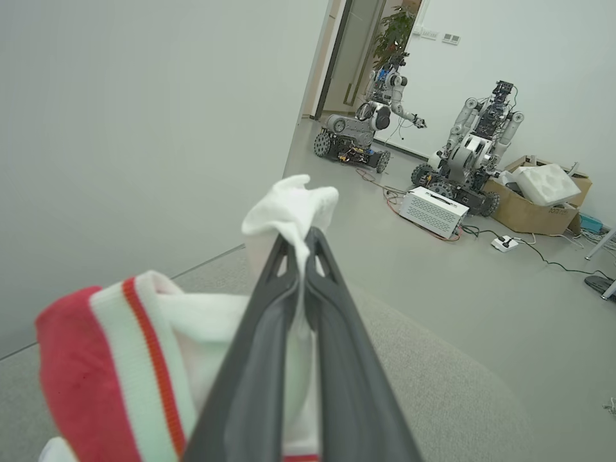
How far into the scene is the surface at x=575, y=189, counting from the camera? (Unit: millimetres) 2424
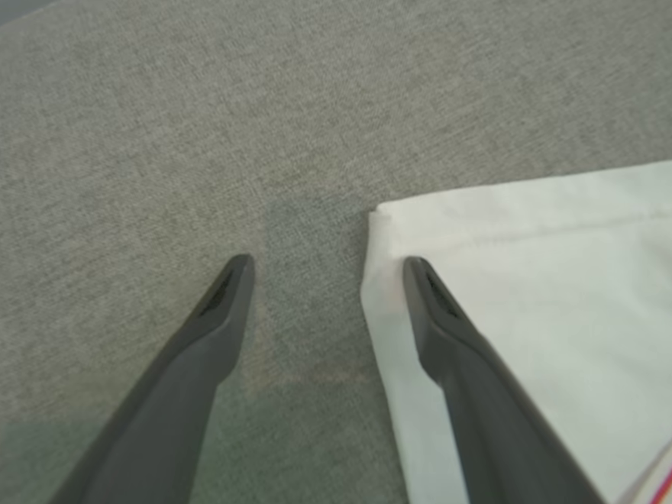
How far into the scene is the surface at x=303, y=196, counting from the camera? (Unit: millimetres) 110
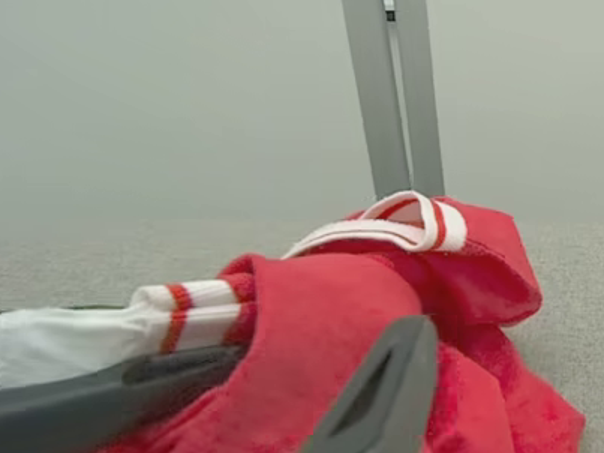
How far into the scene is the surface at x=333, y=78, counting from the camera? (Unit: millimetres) 788
